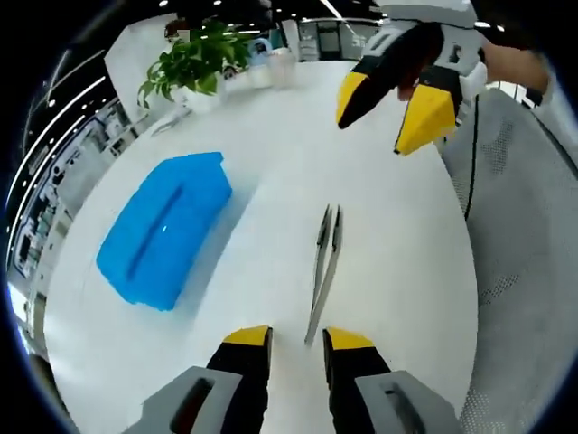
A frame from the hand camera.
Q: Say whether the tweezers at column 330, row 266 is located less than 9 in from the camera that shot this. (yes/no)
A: Yes.
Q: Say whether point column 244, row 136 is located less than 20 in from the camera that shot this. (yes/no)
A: Yes.
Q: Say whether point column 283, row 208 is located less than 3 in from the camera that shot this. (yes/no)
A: No.
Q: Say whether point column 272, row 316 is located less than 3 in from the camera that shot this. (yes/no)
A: No.
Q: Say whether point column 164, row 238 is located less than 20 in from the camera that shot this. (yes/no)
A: Yes.
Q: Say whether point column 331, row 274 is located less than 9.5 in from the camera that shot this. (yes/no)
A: Yes.
